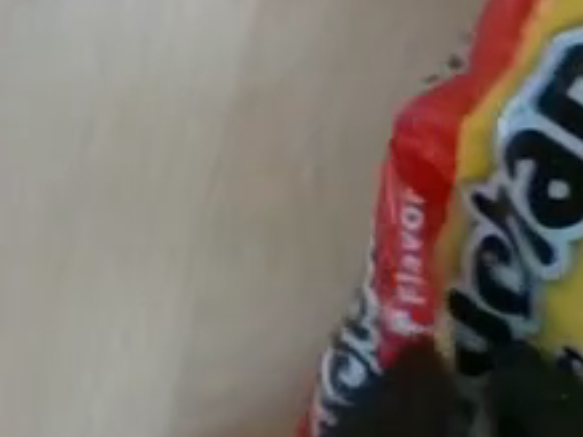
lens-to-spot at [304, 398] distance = 12.8 cm
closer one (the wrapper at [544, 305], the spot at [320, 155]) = The wrapper at [544, 305]
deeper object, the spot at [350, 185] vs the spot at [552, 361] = The spot at [350, 185]
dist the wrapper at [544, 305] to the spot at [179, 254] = 5.7 cm
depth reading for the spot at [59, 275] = 12.8 cm
